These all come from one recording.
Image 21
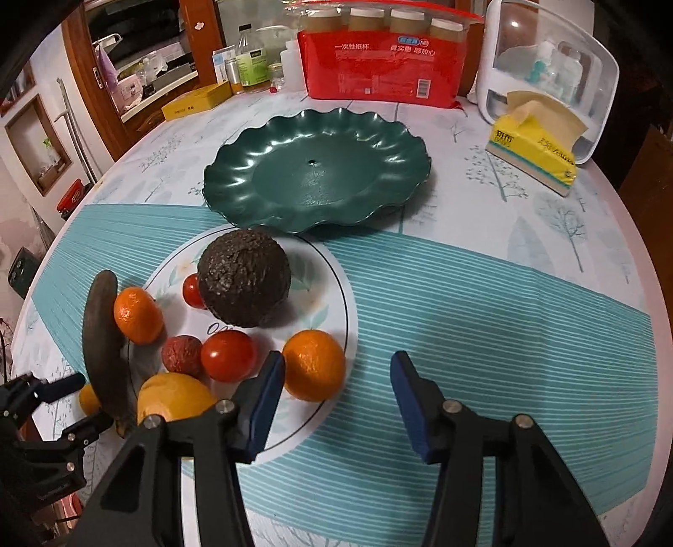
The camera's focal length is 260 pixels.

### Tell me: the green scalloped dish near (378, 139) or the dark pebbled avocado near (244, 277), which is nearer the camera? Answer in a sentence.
The dark pebbled avocado sits closer.

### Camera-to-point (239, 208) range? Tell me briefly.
Around 21.2 cm.

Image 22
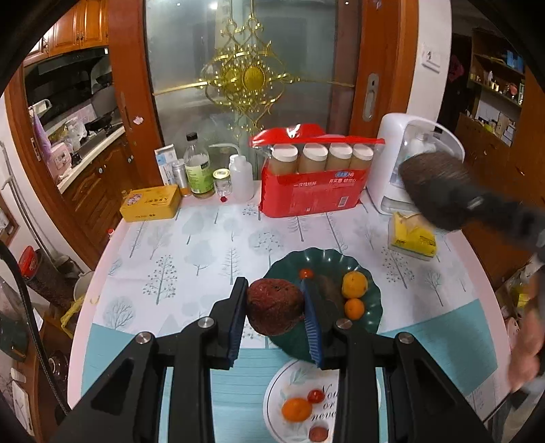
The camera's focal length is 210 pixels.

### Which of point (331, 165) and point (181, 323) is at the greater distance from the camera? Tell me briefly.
Probably point (331, 165).

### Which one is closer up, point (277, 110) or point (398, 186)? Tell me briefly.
Looks like point (398, 186).

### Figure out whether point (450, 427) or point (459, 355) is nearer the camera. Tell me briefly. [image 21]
Point (450, 427), I think.

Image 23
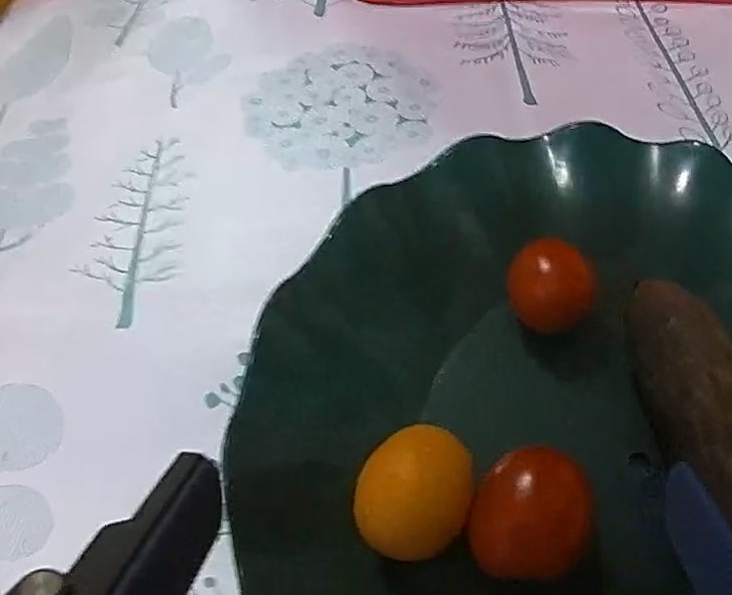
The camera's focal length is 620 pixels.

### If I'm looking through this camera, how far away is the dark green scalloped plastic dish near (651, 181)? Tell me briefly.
Estimated at 20.7 cm.

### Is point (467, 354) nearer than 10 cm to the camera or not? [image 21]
nope

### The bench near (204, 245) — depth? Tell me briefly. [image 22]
Depth: 47.6 cm.

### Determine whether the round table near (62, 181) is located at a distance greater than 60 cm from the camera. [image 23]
nope

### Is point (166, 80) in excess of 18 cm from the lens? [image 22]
yep

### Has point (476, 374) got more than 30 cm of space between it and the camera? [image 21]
nope

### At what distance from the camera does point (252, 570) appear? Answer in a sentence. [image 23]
That's 14.2 cm.

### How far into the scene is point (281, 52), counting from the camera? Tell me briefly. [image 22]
Maybe 40.9 cm.

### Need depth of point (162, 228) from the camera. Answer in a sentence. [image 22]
It's roughly 51.3 cm from the lens.

